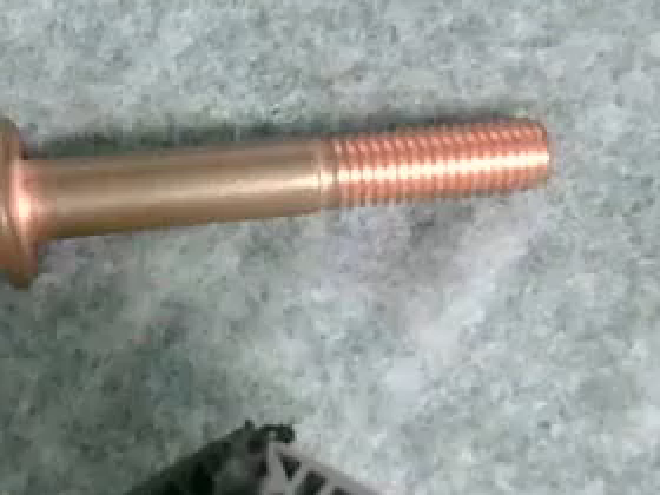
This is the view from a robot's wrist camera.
So how far is point (524, 453) from the lone bolt at (239, 187)?
[1] 2.5cm [2] 4.9cm [3] 1.3cm
2
For this image, determine the depth of point (557, 97).
[1] 13.9cm [2] 9.4cm
1
Range to point (119, 338)?
[1] 13.4cm [2] 26.0cm
1
